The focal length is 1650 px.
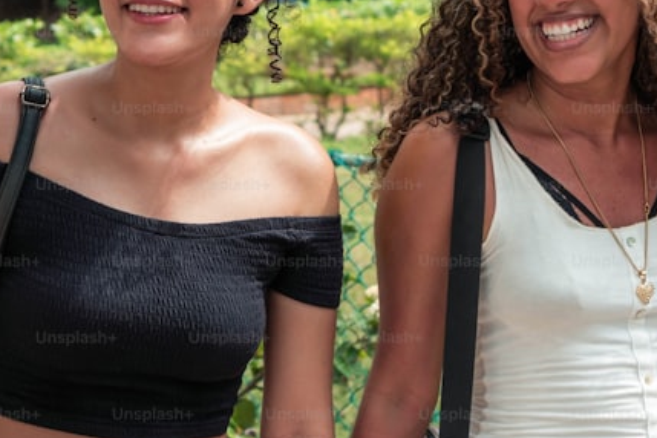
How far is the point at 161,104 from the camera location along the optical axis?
2246 millimetres

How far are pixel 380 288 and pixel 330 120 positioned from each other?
954 centimetres

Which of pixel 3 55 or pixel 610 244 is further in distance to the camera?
pixel 3 55

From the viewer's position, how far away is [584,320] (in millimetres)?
2260

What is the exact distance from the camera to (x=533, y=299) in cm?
224

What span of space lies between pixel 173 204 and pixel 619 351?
63 centimetres

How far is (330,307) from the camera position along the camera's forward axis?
7.55 ft

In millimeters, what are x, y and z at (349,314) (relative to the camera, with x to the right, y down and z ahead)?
(54, 249, 4328)

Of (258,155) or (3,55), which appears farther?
(3,55)

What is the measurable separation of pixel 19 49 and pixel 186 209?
32.2 feet

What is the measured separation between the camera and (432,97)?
2.38 meters

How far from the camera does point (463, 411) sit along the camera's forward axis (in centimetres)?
225

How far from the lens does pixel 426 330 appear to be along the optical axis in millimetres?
2313

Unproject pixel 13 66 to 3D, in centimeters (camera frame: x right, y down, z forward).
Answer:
(-216, -105, 1120)

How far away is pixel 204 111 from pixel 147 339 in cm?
35

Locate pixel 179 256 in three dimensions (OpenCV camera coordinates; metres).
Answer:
(-0.19, 0.05, 2.16)

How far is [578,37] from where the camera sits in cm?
230

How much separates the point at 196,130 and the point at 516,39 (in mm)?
488

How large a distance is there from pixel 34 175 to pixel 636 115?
89cm

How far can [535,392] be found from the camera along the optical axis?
2.27 meters

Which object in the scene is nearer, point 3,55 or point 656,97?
point 656,97
